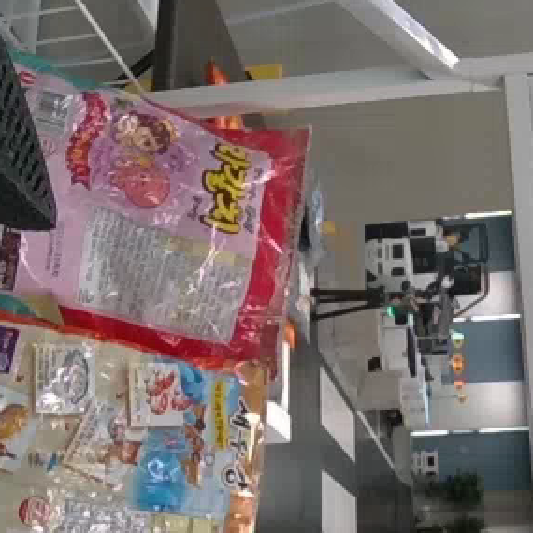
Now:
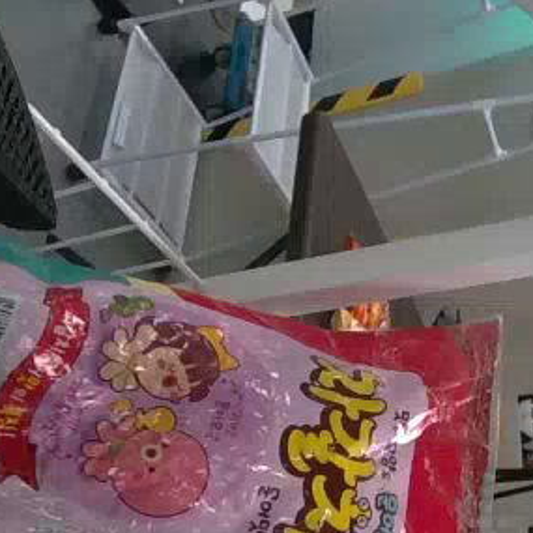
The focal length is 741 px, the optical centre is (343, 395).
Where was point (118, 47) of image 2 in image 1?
out of view
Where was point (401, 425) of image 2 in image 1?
[258, 175]
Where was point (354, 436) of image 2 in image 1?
[236, 177]
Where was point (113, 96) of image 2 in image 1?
out of view
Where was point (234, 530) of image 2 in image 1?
[181, 215]
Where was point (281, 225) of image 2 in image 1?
[146, 42]
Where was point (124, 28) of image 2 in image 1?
out of view
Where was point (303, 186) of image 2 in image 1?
[170, 13]
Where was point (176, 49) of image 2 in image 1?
out of view
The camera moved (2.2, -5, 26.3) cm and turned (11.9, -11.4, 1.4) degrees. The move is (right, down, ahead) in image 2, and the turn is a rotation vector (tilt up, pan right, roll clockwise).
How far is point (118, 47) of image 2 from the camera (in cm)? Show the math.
Match in image 1: out of view, so can't triangulate
Estimated depth ≈ 211.4 cm
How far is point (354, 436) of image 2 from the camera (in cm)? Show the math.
Match in image 1: (236, 177)
Lens distortion: small
Without the rotation = (236, 177) rotated by (-11.9, 11.4, -1.4) degrees = (383, 339)
Disparity in y = 339 − 436 = -97 px
Pixels from centre = 339 − 395 = -56 px
Depth = (focal length × move down − pixels from centre × move ahead) / disparity = (741 × (-5) − (-56) × 26.3) / (-97) = (-3705 − (-1472.8)) / (-97) = -2232.2 / (-97) = 23.0 cm
